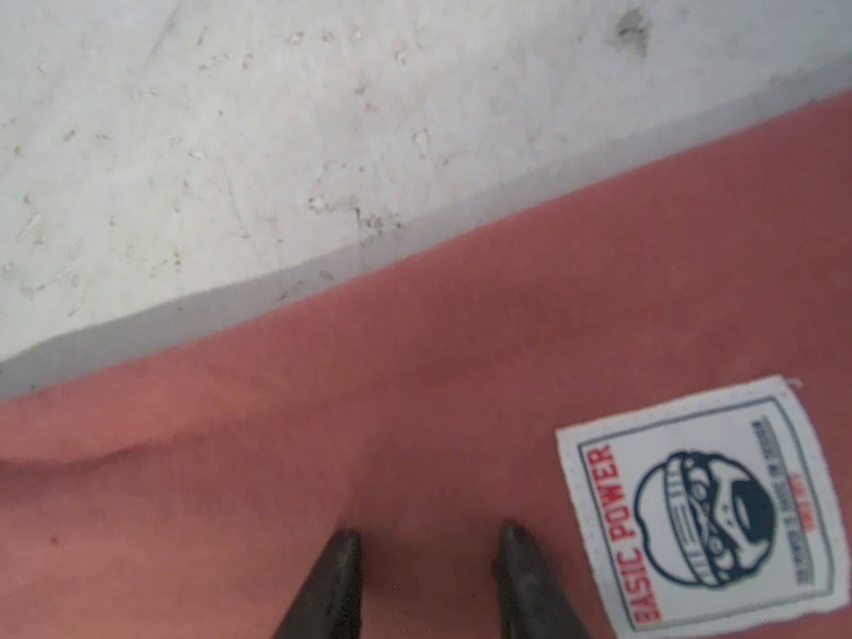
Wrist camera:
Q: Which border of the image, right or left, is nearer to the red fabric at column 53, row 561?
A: left
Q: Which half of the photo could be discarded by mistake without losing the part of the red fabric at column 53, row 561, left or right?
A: right
